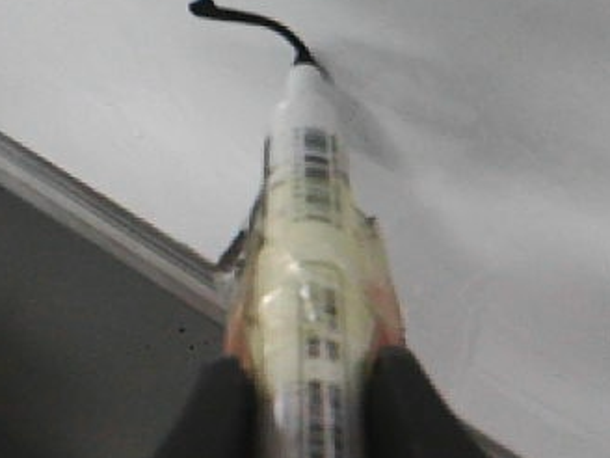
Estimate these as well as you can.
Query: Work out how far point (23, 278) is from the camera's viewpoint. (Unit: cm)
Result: Approx. 119.8 cm
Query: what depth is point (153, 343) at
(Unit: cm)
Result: Approx. 114.4 cm
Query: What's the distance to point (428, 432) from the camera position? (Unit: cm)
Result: Approx. 9.3 cm
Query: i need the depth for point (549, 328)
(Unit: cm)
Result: Approx. 18.6 cm
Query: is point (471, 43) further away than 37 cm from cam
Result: No
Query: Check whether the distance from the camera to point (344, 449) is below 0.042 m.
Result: No
